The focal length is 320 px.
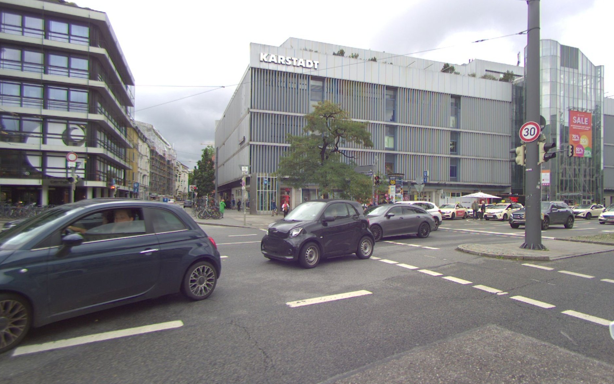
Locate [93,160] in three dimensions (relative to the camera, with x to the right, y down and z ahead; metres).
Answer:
(-24.32, -3.51, 37.36)

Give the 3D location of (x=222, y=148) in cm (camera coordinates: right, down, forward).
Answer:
(-1694, -842, 6551)

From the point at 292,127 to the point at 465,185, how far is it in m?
29.4

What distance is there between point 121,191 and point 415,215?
5623cm

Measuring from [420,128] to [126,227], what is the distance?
48854 mm

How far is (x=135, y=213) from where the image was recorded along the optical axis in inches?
176

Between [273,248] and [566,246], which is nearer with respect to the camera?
[273,248]

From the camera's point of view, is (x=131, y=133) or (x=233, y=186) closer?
(x=233, y=186)

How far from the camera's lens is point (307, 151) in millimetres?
24858

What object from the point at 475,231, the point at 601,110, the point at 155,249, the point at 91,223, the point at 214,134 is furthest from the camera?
the point at 214,134

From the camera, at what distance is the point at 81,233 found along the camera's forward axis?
4.06 m

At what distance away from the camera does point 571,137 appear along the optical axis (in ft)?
163

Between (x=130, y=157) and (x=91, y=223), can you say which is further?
(x=130, y=157)

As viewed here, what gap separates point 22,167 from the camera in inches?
1364

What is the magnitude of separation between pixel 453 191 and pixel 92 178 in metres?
50.3

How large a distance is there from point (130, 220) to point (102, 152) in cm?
3875

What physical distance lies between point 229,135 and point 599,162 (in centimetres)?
6777

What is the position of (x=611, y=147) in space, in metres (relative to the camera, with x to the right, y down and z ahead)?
(57.44, -7.97, 60.36)

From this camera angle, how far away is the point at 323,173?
24122 mm

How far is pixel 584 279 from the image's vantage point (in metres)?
6.20

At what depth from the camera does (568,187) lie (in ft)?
166

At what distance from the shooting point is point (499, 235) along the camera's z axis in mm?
13902

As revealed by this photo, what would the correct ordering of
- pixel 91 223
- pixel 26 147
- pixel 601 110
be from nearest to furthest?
pixel 91 223, pixel 26 147, pixel 601 110
